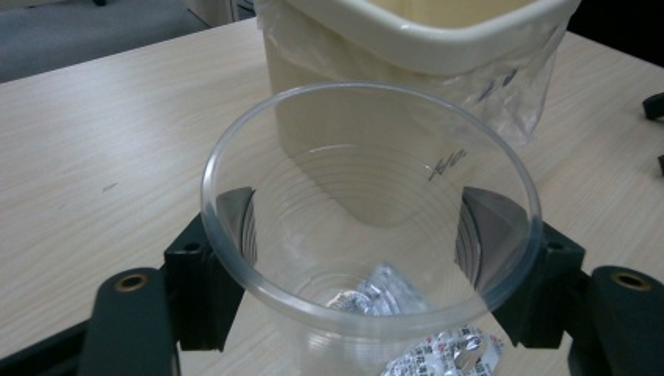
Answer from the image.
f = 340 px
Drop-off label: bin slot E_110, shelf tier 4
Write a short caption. A gripper holds a clear plastic cup in front of a cream bin, with silver foil packaging visible below.
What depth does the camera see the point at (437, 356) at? 18.2cm
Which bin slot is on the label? E_110
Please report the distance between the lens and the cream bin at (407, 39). 13.8cm
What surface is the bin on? a light wood-grain tabletop
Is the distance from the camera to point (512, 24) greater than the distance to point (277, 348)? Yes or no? no
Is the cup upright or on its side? upright
